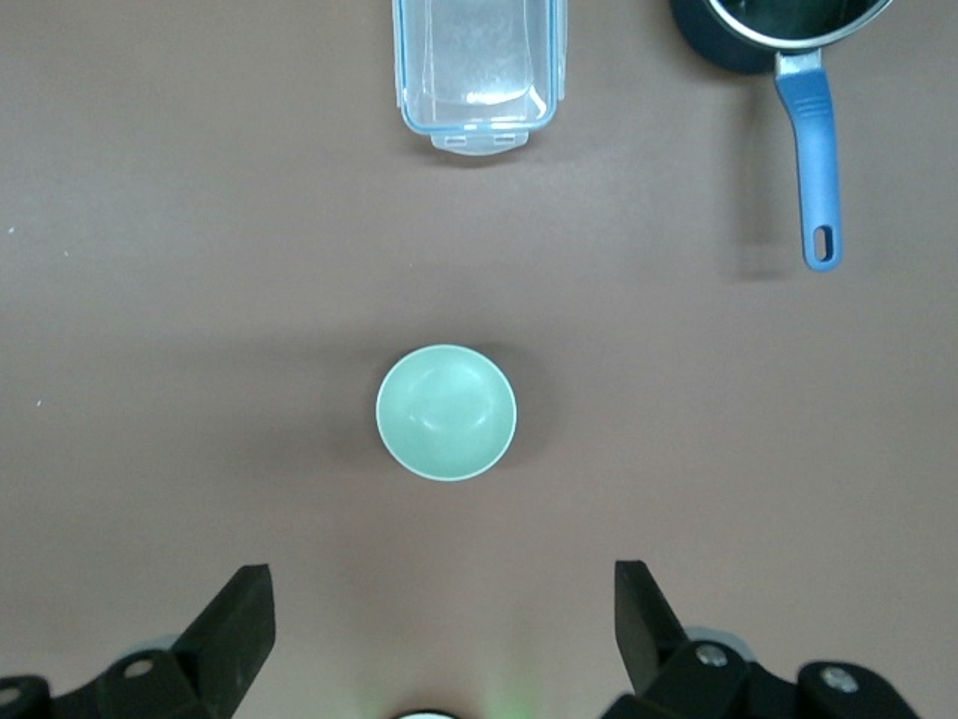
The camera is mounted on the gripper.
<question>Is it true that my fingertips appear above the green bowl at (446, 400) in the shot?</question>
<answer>No.</answer>
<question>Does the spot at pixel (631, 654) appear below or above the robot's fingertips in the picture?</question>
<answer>Below.</answer>
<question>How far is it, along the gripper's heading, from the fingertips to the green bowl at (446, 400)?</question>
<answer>43.5 cm.</answer>
